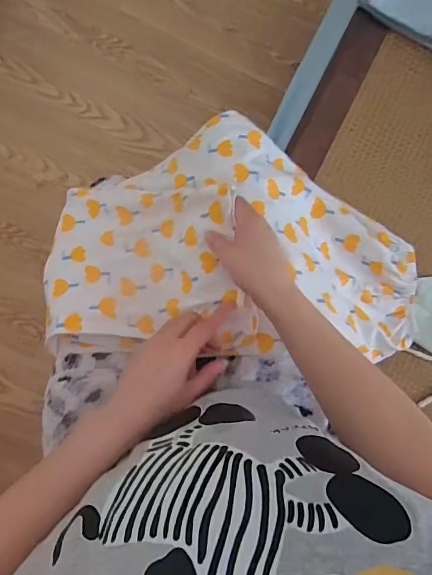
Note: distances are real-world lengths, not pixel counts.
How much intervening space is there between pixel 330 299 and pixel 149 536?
34.1 cm

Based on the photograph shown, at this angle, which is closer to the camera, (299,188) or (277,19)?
(299,188)

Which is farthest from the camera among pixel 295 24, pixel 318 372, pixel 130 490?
pixel 295 24

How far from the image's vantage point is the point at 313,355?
1.272 ft

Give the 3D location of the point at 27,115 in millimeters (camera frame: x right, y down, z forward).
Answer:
(-434, -397, 987)

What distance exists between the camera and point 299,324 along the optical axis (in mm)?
391

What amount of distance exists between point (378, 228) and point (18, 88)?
0.859 metres

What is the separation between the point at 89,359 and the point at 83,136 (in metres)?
0.671

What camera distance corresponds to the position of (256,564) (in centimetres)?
22.3

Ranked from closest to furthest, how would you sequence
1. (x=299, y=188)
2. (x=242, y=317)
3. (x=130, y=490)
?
(x=130, y=490), (x=242, y=317), (x=299, y=188)

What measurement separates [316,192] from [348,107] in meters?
0.144

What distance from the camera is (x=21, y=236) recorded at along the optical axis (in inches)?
39.93

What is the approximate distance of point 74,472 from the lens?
36.7cm

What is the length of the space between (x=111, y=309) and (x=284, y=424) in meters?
0.255

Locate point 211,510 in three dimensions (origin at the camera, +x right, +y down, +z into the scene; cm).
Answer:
(-0.3, 13.5, 26.1)

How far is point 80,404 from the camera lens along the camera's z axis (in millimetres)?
486

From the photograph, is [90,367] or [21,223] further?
[21,223]

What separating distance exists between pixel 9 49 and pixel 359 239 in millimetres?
901

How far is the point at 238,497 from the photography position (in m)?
0.267

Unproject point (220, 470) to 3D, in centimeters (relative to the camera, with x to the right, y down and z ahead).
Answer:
(0.3, 12.4, 29.1)

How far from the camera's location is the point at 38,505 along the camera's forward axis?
35.3cm

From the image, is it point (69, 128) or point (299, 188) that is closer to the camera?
point (299, 188)

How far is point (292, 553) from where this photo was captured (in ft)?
0.737
